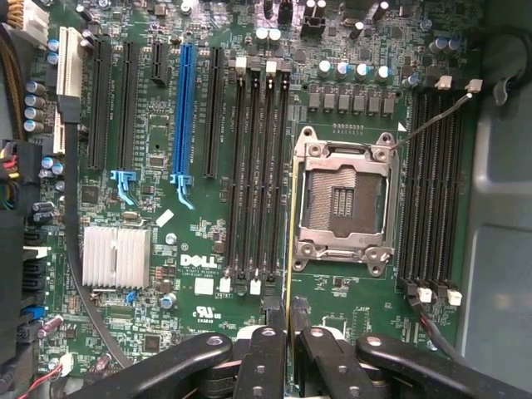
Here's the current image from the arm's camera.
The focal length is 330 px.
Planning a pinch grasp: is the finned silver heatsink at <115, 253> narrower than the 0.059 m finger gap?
Yes.
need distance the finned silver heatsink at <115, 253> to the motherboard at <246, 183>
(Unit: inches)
About 4.1 in, straight-line.
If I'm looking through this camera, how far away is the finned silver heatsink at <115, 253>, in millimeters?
That's 230 mm.
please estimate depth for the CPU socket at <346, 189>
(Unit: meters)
Depth: 0.232 m.
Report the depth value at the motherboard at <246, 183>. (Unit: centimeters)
That's 23.3 cm.
